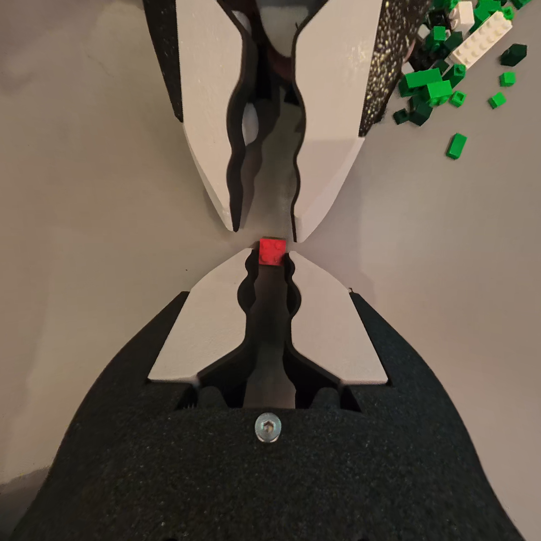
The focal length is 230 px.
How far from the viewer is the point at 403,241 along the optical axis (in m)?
0.152

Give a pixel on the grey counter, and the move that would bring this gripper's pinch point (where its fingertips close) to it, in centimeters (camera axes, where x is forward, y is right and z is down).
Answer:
(88,175), offset (0.0, -11.5, -5.0)

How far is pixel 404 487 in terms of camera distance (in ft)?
0.136

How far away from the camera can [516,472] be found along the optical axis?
0.146 meters

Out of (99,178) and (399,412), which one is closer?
(399,412)

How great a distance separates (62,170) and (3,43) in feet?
0.297

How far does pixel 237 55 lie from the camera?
0.085m

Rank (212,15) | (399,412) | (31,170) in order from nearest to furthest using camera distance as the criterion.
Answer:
1. (399,412)
2. (212,15)
3. (31,170)

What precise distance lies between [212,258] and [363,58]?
0.116 m

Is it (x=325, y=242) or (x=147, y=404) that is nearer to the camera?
(x=147, y=404)

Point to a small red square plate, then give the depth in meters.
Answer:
[272, 252], 0.138 meters

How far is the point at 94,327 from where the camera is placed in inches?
5.44

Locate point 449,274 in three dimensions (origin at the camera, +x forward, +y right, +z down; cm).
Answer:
(15.2, 12.0, 0.3)

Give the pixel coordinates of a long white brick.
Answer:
(480, 39)

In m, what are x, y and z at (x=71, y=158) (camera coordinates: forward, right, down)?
(0.143, -0.125, -0.071)

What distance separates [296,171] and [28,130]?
0.571 ft

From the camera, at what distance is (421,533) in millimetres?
37

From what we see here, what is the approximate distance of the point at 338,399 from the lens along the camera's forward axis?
0.189 ft

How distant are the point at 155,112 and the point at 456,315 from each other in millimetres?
238

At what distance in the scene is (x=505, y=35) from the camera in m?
0.164
